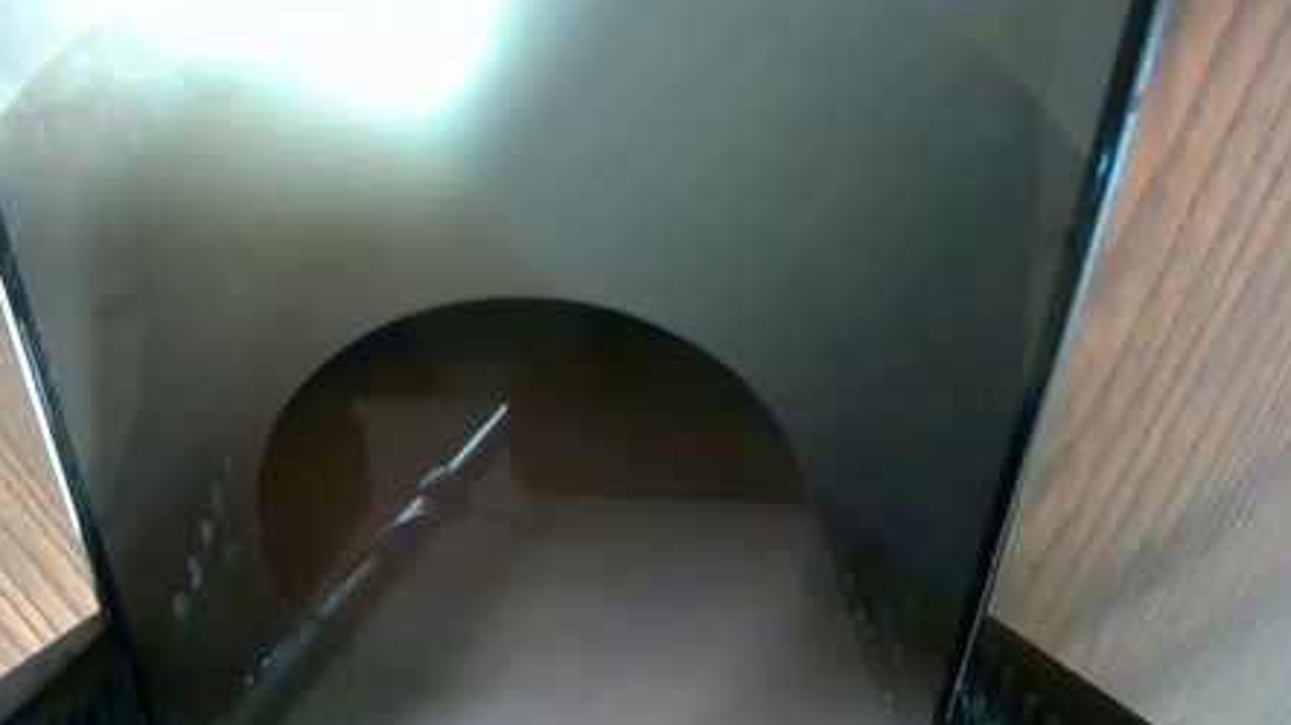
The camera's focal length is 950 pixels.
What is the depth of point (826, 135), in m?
0.064
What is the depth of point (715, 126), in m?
0.064
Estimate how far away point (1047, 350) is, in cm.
7.0
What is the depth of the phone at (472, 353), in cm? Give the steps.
Real size ≈ 7.8 cm
Endpoints: (19, 351), (1057, 356)
Size in pixels = √((1057 − 19)² + (356 − 351)²) = 1038 px
Distance from the camera = focal length × real size ÷ size in pixels = 950 × 7.8 ÷ 1038 = 7.1 cm
